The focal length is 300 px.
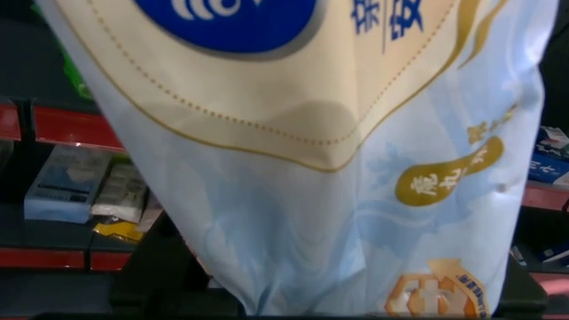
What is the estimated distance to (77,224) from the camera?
2.137 feet

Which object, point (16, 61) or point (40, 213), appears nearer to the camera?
point (16, 61)

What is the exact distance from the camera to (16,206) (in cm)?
63.4

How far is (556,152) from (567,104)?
414 mm

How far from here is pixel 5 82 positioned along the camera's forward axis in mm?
324

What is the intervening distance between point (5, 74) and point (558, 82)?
42.92 inches

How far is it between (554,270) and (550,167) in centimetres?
75.9

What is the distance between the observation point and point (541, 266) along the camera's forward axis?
3.294 ft

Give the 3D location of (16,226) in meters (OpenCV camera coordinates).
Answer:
(-0.555, 0.136, 0.615)

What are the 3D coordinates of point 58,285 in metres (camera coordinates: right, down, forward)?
(-0.680, 0.378, 0.895)

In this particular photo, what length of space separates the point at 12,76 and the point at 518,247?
1335 mm

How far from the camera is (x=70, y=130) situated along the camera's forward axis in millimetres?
335

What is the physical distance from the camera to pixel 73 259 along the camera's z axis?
633 millimetres

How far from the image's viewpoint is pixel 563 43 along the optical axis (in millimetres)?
673

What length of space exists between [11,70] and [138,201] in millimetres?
401

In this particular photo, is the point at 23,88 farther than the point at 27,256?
No

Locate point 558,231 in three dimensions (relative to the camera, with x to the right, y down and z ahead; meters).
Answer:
(0.920, 0.240, 1.010)

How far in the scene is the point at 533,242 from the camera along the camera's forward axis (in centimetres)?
104.6

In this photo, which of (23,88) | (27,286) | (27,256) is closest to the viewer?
(23,88)

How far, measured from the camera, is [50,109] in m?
0.33

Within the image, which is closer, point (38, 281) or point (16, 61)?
point (16, 61)

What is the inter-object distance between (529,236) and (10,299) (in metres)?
1.66

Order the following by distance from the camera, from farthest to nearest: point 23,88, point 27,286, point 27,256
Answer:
1. point 27,286
2. point 27,256
3. point 23,88
